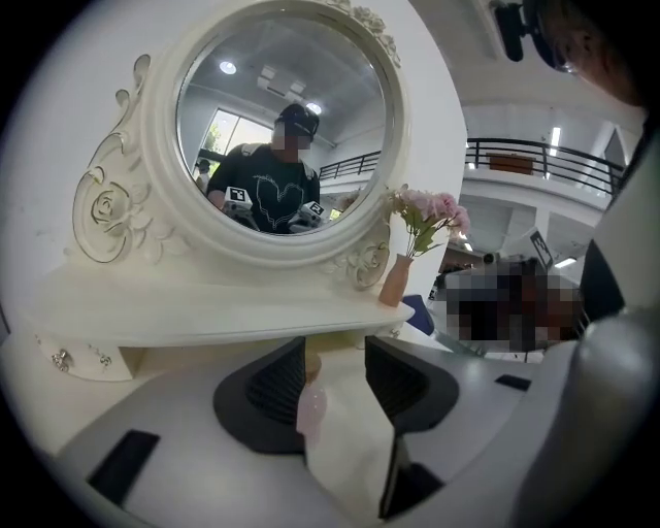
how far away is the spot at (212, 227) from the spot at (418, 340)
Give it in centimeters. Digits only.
56.4

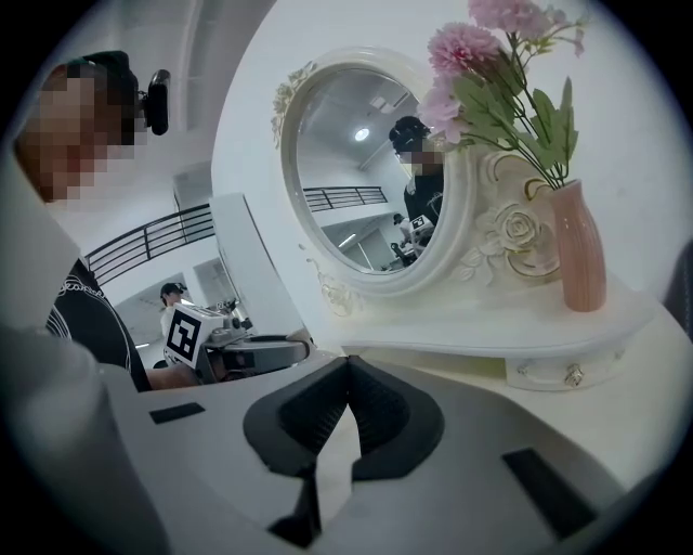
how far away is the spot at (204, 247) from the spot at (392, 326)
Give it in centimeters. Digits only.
334.8

